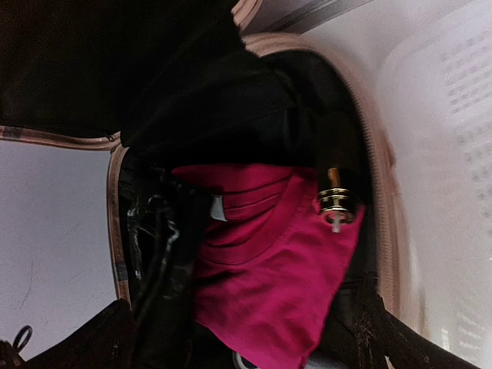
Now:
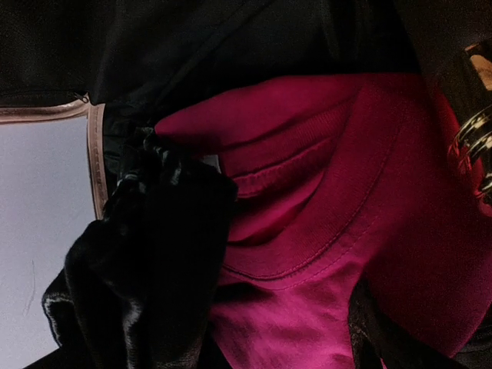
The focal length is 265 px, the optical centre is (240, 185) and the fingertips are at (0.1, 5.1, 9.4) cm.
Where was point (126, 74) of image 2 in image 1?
[156, 133]
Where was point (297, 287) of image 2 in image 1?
[259, 262]
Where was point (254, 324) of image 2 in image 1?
[230, 291]
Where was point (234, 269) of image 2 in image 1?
[221, 262]
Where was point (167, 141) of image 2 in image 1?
[180, 180]
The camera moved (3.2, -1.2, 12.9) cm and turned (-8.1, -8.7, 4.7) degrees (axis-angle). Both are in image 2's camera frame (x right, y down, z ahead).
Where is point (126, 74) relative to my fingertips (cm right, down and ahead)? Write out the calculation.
Same point in image 1: (156, 133)
Lens distortion: too large to triangulate
Depth: about 19.7 cm
Right of the camera: about -9.7 cm
Down from the camera: about -9.4 cm
Offset = (right, down, depth) - fingertips = (-9.7, -9.4, 19.7) - (0.1, 5.1, 9.4) = (-9.8, -14.5, 10.3) cm
Between the fingers? no
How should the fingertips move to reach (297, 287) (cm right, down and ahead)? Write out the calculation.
Same point in image 1: (259, 262)
Lens distortion: small
With the camera's turn undone = (259, 262) rotated by (8.1, 8.7, -4.7) degrees = (304, 221)
Parallax in y = 221 - 287 = -66 px
Pixels from centre = 221 - 185 = 36 px
Depth = (focal length * move down - pixels from centre * move ahead) / parallax = (265 * (-1.2) - 36 * 12.9) / (-66) = (-318 - 464.4) / (-66) = -782.4 / (-66) = 11.9 cm
Right of the camera: about 2.7 cm
Down from the camera: about 4.9 cm
Offset = (right, down, depth) - fingertips = (2.7, 4.9, 11.9) - (0.1, 5.1, 9.4) = (2.6, -0.2, 2.5) cm
Between the fingers? no
